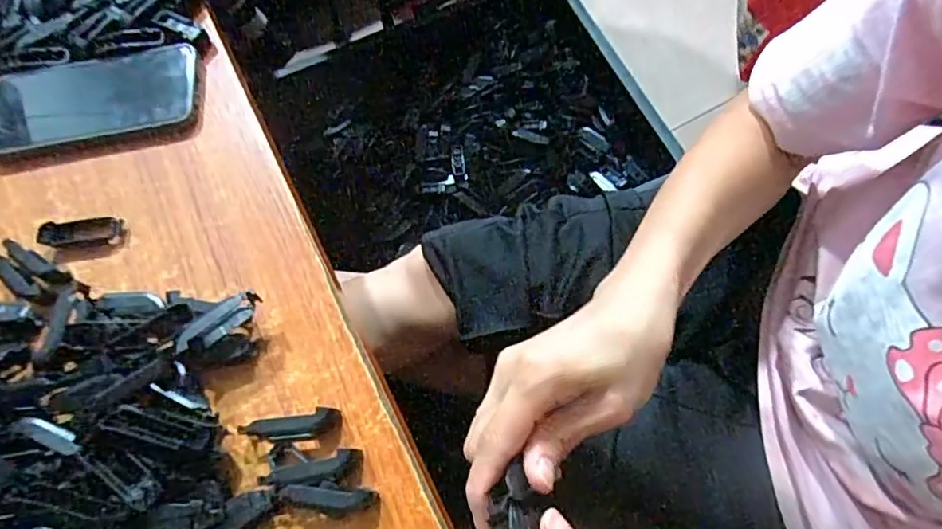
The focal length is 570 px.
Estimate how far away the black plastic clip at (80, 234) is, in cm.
40.2
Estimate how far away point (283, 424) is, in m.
0.318
